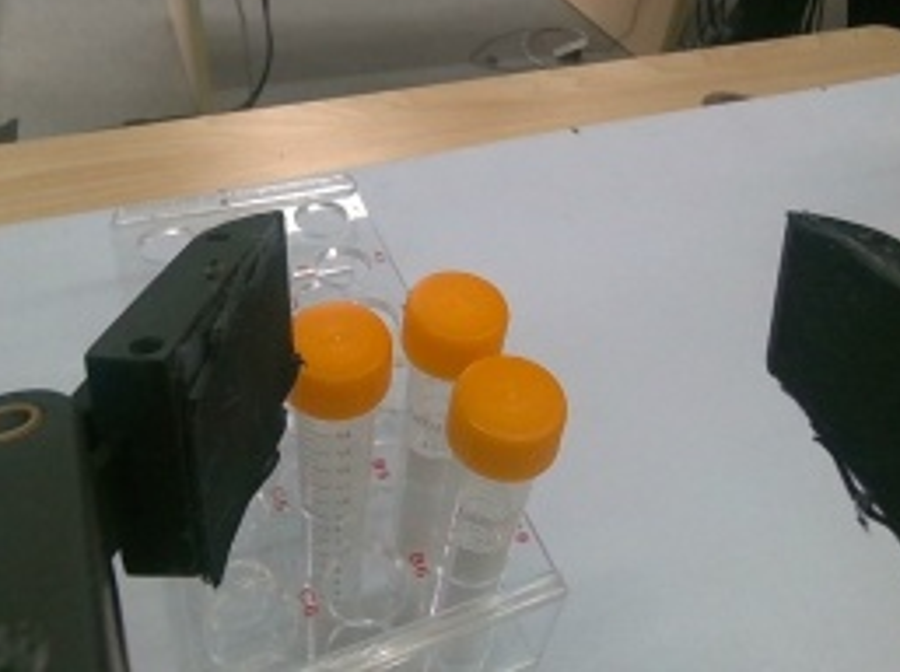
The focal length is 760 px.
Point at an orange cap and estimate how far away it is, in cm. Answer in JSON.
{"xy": [509, 404], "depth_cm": 13.4}
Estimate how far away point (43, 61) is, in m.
1.794
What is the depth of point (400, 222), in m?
0.361
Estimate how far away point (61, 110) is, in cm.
163.8
